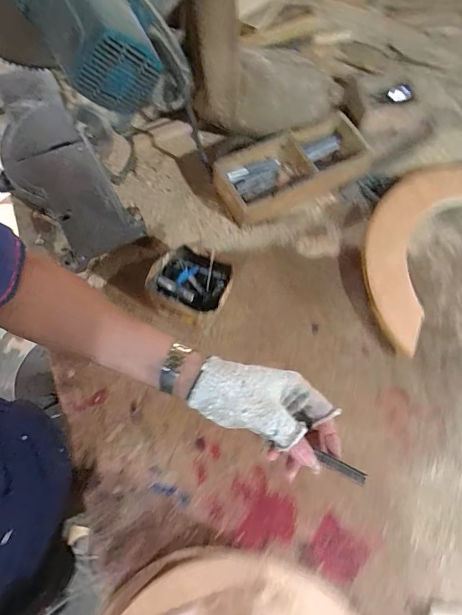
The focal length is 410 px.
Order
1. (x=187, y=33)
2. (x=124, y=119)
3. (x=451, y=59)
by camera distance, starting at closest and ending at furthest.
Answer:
(x=187, y=33) → (x=124, y=119) → (x=451, y=59)

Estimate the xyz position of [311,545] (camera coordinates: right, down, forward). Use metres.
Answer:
(0.115, 0.341, 0.583)

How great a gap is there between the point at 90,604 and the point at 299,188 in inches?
47.70

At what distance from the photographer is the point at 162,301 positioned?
64.3 cm

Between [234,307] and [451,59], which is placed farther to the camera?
[451,59]

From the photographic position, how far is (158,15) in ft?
1.90

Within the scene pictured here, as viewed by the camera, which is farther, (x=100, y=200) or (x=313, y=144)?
(x=313, y=144)

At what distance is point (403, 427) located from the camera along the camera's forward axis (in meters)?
0.64

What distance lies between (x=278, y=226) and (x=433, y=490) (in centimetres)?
50.5

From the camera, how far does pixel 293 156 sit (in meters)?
0.77

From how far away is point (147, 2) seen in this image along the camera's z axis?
55.3 centimetres

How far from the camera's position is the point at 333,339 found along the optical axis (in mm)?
693

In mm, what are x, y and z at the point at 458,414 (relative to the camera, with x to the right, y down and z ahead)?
(362, 171, 650)

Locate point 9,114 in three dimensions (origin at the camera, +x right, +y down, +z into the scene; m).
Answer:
(-0.410, -0.358, 0.756)

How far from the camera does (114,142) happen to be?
2.464ft

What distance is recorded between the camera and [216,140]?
0.82 metres

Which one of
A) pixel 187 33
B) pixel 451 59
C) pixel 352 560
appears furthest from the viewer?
pixel 451 59

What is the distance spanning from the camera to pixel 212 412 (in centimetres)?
39.3

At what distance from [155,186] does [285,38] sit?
1.226 feet

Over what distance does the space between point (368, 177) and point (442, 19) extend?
47.2cm

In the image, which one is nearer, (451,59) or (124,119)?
(124,119)

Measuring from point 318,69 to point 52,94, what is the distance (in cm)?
49.5

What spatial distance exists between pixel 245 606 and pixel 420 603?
0.29 m
